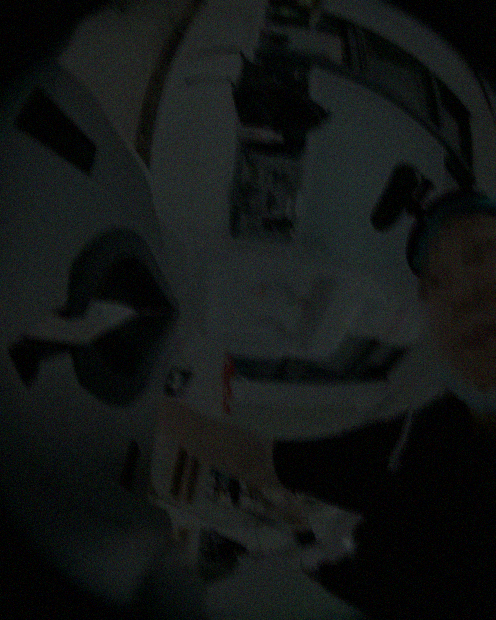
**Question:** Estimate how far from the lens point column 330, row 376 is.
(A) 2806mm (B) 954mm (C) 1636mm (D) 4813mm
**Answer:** C

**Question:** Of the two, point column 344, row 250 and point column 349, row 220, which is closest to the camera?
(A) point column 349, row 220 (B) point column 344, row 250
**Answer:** A

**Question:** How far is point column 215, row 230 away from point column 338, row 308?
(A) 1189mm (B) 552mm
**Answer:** B

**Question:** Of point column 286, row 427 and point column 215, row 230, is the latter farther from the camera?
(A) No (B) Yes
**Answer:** A

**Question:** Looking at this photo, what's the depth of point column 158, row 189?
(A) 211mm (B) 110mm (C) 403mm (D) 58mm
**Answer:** C

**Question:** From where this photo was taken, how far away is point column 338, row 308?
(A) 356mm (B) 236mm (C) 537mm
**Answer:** A

